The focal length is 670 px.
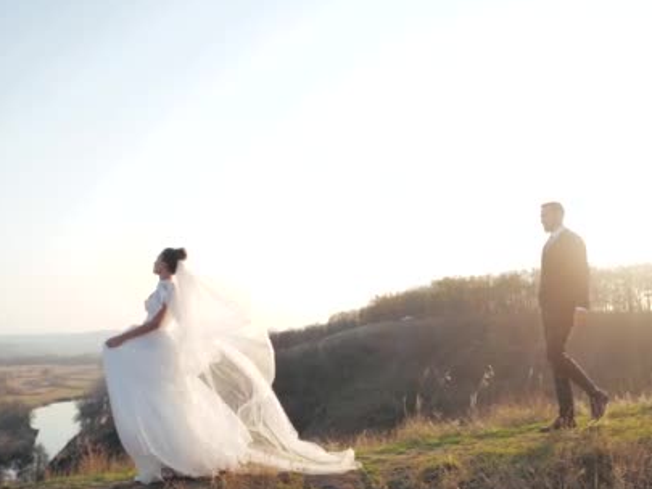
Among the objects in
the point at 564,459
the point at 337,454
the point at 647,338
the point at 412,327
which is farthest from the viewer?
the point at 412,327

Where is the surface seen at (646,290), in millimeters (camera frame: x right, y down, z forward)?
(21916, 3166, 46839)

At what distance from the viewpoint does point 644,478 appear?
5965mm

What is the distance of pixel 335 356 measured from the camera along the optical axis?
48775 mm

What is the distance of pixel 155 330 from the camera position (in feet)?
23.0

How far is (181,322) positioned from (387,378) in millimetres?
37886

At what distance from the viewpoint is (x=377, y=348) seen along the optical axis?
47665mm

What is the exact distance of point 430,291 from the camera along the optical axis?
5433cm

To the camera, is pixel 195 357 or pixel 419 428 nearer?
pixel 195 357

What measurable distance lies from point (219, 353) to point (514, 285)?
151 feet

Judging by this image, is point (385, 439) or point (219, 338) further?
point (385, 439)

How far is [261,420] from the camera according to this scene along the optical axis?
7515mm

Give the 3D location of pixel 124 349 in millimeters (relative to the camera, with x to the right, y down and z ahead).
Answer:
(-2093, 1099, 6911)

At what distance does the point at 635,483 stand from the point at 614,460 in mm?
423

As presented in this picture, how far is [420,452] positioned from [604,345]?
119 ft

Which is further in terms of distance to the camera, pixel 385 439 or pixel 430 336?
pixel 430 336

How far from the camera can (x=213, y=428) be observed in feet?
23.0

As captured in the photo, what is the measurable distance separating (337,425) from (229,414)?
108ft

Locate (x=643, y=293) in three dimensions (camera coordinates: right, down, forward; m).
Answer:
(21.74, 3.39, 46.92)

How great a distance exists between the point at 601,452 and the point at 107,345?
5011 mm

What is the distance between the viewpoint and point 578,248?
804 centimetres

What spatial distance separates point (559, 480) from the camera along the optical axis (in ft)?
20.0

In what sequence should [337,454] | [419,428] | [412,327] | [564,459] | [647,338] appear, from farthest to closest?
[412,327], [647,338], [419,428], [337,454], [564,459]
